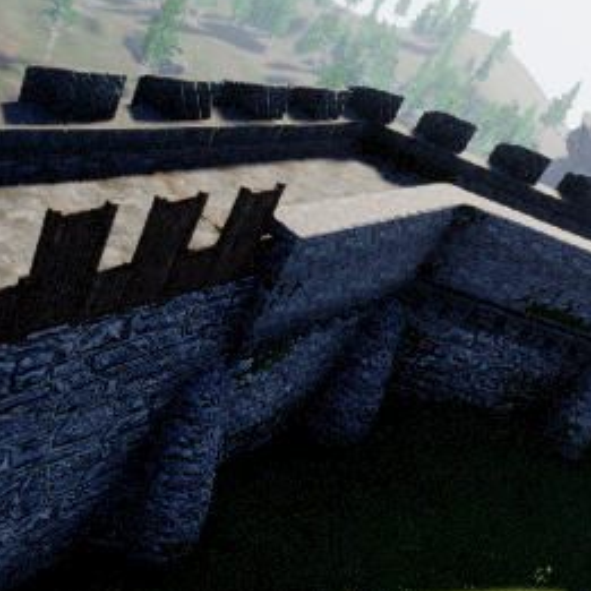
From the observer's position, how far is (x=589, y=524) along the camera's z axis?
2274cm

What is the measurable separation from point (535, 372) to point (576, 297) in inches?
136

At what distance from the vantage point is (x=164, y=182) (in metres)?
15.7

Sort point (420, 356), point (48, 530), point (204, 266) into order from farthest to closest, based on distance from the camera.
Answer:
point (420, 356) → point (48, 530) → point (204, 266)

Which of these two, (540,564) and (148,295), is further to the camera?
(540,564)

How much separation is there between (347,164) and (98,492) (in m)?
12.0

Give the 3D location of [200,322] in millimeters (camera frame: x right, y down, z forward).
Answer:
(-1900, 562, 14215)

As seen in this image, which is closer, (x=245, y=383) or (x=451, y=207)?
(x=245, y=383)

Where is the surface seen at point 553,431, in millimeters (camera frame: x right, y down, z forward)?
(8947, 4787, 25345)

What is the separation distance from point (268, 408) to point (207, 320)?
701 centimetres

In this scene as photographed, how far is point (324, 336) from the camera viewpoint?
66.8 feet

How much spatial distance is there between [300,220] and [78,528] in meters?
8.58

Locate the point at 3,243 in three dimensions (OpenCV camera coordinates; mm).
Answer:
(-4700, -814, 11518)

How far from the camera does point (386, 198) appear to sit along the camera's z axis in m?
17.9

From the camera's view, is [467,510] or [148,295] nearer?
[148,295]

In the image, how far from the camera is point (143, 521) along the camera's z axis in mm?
16427

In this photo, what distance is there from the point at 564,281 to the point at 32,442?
648 inches

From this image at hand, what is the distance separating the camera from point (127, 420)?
47.6ft

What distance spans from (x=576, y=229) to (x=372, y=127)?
28.1ft

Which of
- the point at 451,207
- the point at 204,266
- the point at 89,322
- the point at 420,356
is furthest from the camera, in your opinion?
the point at 420,356

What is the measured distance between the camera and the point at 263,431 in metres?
21.8

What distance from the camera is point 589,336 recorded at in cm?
2360

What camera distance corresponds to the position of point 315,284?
16.1m
